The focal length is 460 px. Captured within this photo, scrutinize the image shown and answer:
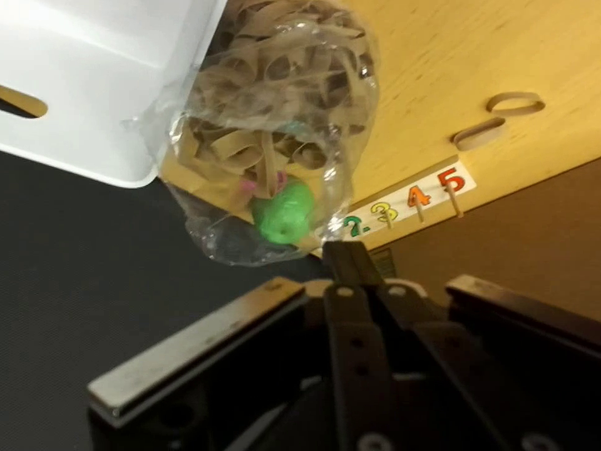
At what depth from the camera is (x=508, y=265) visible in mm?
552

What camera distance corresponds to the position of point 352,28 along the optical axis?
322mm

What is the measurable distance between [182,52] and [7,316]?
13.35 inches

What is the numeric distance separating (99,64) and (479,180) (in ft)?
1.452

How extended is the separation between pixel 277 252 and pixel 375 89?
5.46 inches

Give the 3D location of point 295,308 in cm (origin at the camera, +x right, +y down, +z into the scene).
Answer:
(-0.1, 2.1, 11.8)

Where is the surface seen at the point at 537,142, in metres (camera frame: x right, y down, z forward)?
(0.262, -0.092, 0.530)

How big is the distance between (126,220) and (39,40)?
230 mm

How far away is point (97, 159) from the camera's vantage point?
1.164 feet

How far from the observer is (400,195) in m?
0.584

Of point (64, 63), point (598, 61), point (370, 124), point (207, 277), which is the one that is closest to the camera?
point (370, 124)

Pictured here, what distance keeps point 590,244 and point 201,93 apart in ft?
1.462

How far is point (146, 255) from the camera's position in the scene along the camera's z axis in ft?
1.861

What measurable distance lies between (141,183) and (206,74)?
0.364 ft

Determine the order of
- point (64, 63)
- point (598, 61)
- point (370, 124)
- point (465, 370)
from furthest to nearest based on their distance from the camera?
point (598, 61)
point (64, 63)
point (370, 124)
point (465, 370)

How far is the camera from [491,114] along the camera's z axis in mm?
500

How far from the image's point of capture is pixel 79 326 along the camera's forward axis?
515mm

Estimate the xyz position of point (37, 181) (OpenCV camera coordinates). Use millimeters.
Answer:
(-308, -52, 518)

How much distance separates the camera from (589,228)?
1.703 feet

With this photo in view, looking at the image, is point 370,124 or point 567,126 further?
point 567,126

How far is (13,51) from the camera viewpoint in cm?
38.0

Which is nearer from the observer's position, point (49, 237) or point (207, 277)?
point (49, 237)

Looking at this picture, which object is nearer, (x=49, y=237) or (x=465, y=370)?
(x=465, y=370)
